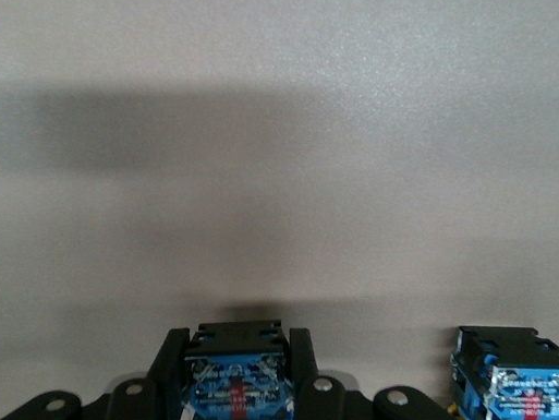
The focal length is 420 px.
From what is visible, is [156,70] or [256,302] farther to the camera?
[256,302]

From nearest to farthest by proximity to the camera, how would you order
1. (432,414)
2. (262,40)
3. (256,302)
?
(432,414)
(262,40)
(256,302)

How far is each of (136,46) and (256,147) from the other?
0.055m

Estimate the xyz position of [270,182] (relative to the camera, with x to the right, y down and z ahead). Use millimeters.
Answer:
(-3, -10, 158)

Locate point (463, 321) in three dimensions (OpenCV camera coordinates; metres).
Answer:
(0.076, 0.046, 0.176)

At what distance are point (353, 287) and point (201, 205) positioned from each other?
69 millimetres

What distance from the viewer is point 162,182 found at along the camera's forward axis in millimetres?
157

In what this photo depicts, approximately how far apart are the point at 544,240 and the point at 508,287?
0.076 ft

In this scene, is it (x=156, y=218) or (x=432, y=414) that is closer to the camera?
(x=432, y=414)

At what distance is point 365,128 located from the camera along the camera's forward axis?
154 millimetres

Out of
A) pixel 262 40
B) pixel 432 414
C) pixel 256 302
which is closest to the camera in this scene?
pixel 432 414

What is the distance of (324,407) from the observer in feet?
0.350

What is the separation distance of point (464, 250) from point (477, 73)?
0.067m

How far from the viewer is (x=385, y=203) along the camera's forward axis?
162 mm

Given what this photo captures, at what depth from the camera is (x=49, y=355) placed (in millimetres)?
174

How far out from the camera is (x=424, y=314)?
0.175 m

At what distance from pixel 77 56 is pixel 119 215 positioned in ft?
0.194

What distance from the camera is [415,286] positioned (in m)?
0.171

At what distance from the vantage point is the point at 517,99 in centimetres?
15.3

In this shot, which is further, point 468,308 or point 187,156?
point 468,308

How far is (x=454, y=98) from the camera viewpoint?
0.153 meters

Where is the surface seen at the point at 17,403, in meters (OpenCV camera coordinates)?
(-0.113, 0.083, 0.179)

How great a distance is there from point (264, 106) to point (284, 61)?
0.056ft
